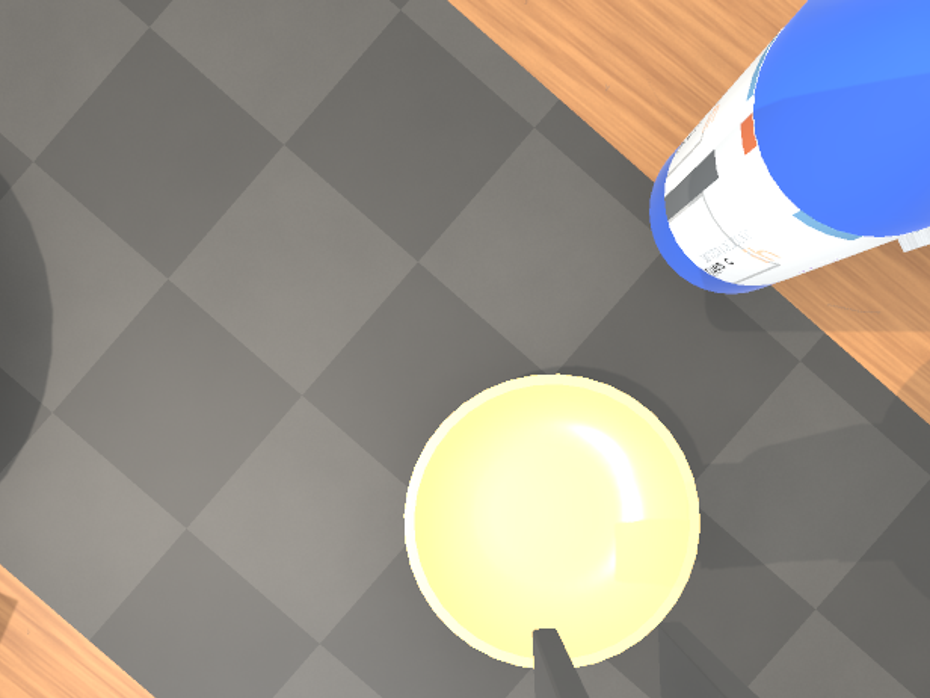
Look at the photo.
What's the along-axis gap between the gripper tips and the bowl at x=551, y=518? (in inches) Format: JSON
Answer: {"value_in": 2.7}
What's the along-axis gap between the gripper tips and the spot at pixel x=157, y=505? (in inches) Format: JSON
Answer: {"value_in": 3.0}
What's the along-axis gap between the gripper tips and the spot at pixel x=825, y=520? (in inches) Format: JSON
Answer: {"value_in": 2.8}
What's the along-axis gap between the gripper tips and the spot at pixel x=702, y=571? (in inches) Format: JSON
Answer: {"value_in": 2.8}
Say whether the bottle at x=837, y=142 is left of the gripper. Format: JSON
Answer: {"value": false}
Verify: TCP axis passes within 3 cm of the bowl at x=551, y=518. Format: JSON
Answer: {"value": true}
